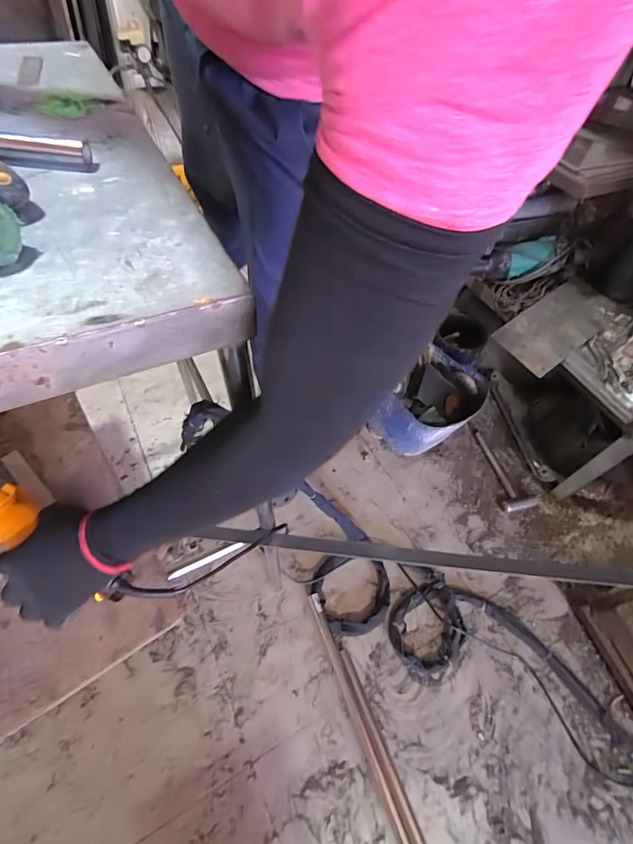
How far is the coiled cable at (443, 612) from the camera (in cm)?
92.8
